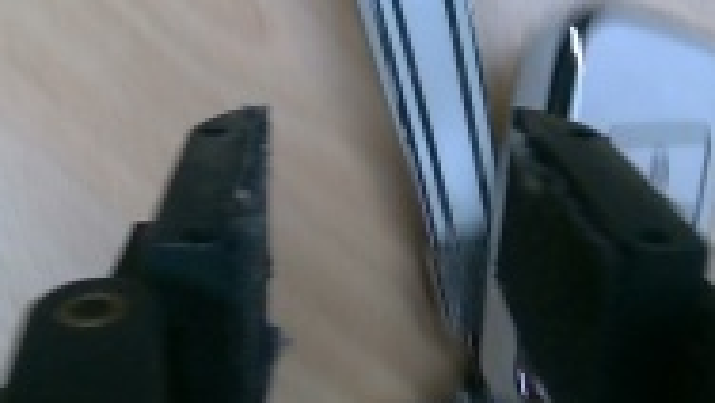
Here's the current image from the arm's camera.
(1) How far off is the spot at pixel <317, 298> from whoever took this picture? Tell me briefly.
Solution: Estimated at 15.1 centimetres.
(2) What's the camera's distance to the silver key fob at pixel <633, 100>? Tell me briefly.
Solution: The silver key fob at pixel <633, 100> sits about 13.3 centimetres away.
(3) From the camera, how far is the spot at pixel <427, 287>? Tell me briefly.
Solution: 15.3 centimetres, roughly.
(4) Along the viewing direction, how far away is the spot at pixel <135, 180>? Tell me briefly.
Solution: That's 14.9 centimetres.
(5) Guess how far the spot at pixel <709, 336> is from the lens. Tell me briefly.
Solution: Around 7.3 centimetres.
(6) Determine whether the spot at pixel <298, 328> is located at a distance greater than 8 centimetres from the camera. Yes or no?
Solution: yes
